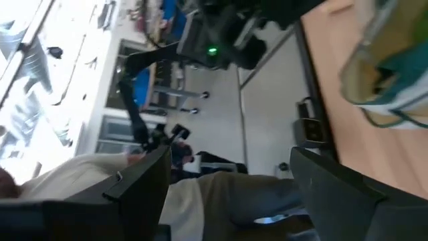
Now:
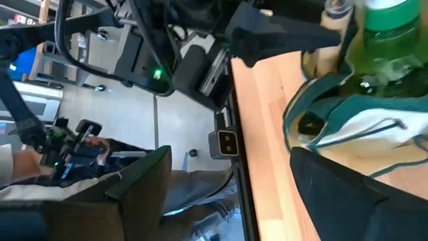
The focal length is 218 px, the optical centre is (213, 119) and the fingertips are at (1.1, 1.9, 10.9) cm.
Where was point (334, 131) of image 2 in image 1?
[410, 82]
